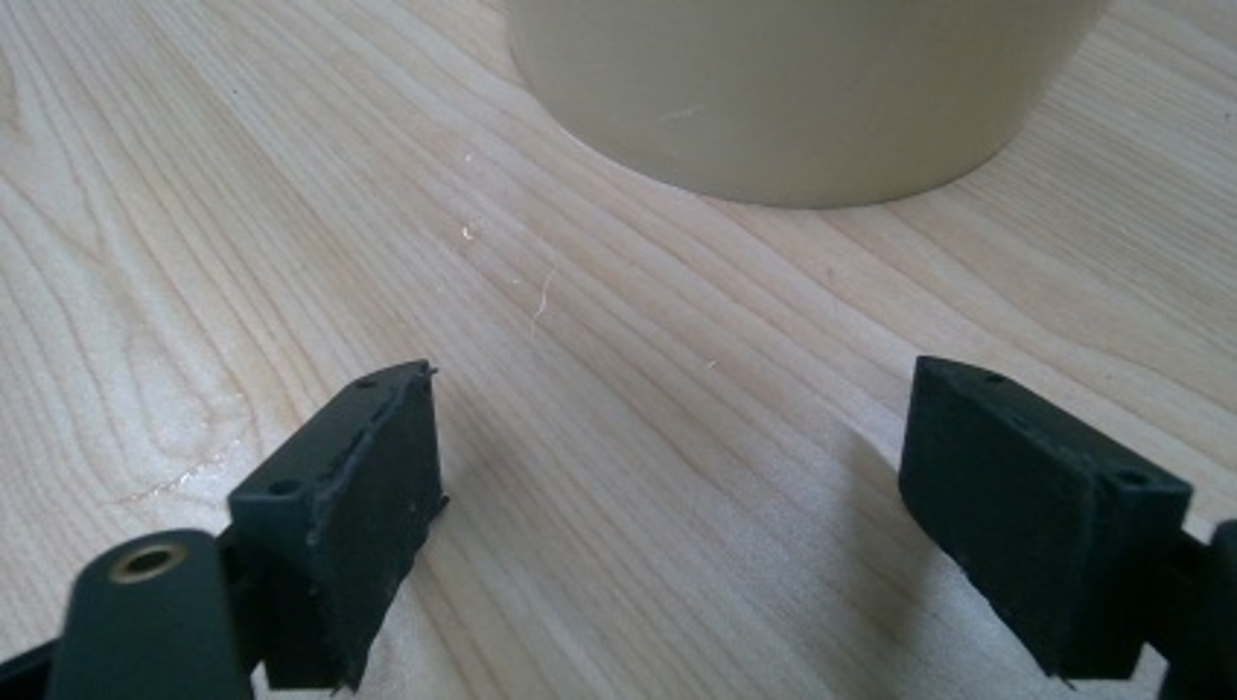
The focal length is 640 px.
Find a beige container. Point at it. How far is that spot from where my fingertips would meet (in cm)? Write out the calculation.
Where the fingertips would meet: pixel (667, 386), depth ≈ 11.2 cm
Beige container: pixel (797, 103), depth ≈ 11.1 cm
Forward = object depth - fingertip depth = 11.1 - 11.2 = -0.1 cm
Right of the fingertips ≈ 2.3 cm
Down from the fingertips ≈ -5.0 cm
Total distance = √(forward² + right² + down²) = √((-0.1)² + 2.3² + (-5.0)²) = 5.5 cm
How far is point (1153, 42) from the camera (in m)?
0.161
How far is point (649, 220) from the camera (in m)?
0.131
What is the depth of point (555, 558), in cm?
9.8
